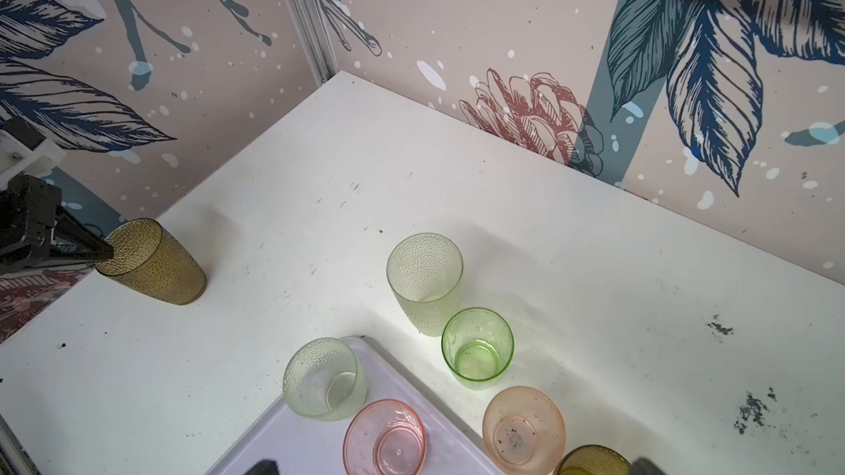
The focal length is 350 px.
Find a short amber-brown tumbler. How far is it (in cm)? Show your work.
Pixel: (152, 264)
Edge pixels: (142, 292), (169, 234)
Size in pixels = √((169 − 142)² + (292 − 234)²) = 64 px
Real size ≈ 7.5 cm
Depth = focal length × real size / size in pixels = 350 × 7.5 / 64 = 41.0 cm
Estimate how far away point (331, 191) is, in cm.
56.7
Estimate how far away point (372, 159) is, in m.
0.597
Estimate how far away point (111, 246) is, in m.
0.415
